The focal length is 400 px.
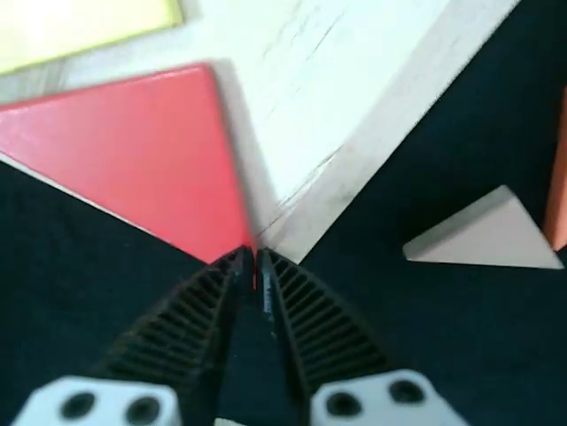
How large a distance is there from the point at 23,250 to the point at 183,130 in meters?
0.08

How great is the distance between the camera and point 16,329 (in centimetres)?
16.2

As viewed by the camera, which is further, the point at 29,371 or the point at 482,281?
the point at 29,371

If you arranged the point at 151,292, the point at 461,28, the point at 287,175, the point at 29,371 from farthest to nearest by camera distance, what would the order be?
the point at 29,371, the point at 151,292, the point at 287,175, the point at 461,28

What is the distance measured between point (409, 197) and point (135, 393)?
0.300ft

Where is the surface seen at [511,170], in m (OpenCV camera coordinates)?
(0.069, -0.011, 0.119)

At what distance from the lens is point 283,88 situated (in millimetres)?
109

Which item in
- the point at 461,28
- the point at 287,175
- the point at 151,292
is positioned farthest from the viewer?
the point at 151,292

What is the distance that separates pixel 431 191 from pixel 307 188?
3.8cm

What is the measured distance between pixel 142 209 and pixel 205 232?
2.1 cm

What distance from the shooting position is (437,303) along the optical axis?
0.15 metres

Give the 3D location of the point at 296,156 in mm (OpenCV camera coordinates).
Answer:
(5, -15, 118)

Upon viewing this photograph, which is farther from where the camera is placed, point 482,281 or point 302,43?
point 482,281

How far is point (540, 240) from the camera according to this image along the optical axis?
119 millimetres

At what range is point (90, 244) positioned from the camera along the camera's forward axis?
0.454 feet

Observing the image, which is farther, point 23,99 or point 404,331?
point 404,331

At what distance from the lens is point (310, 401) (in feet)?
0.25

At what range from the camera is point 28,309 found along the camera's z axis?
0.510ft

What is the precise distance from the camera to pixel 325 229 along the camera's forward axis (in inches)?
5.11

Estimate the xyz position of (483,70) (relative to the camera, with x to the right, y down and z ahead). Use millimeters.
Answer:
(54, -36, 106)

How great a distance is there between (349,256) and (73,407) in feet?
0.29

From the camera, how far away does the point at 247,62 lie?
106mm

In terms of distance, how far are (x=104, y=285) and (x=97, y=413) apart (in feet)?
0.27
